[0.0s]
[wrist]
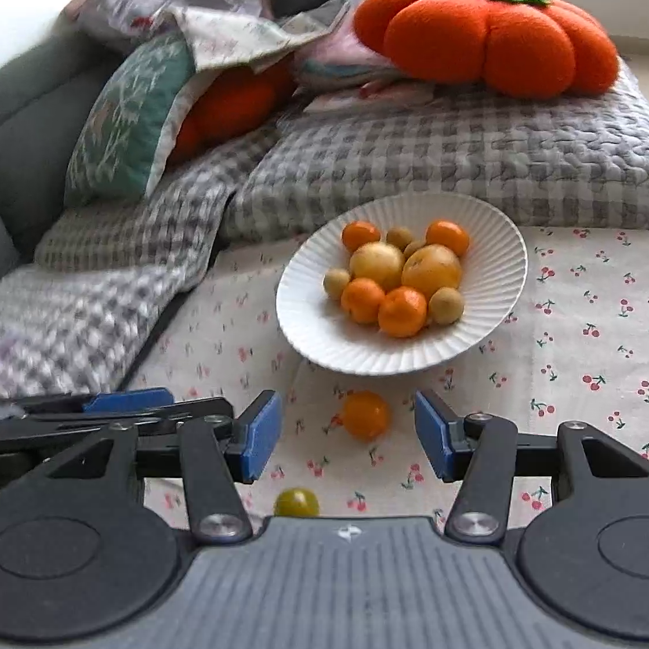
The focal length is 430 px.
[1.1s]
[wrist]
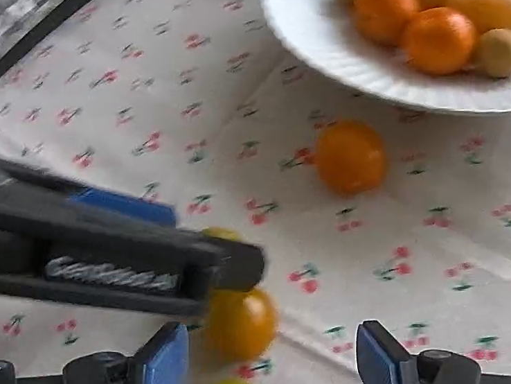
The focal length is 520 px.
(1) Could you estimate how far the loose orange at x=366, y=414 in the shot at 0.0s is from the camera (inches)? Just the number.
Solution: 11.3
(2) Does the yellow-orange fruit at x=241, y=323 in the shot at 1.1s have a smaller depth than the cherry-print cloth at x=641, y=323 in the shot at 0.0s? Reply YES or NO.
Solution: YES.
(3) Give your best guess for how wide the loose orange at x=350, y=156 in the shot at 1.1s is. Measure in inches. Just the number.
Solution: 1.4
